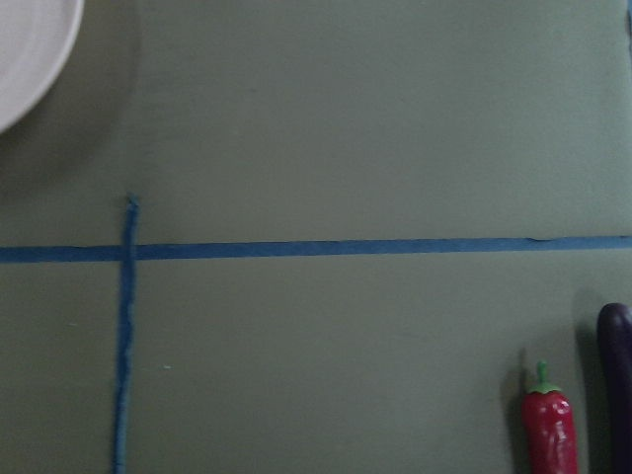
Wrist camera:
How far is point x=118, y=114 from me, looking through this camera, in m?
0.297 m
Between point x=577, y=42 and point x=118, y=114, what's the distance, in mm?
359 mm
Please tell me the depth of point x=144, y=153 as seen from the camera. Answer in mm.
299 mm
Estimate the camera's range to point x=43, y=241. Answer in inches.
11.2 in
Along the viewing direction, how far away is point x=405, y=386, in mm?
328 mm
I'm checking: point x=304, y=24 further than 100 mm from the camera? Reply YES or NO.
YES
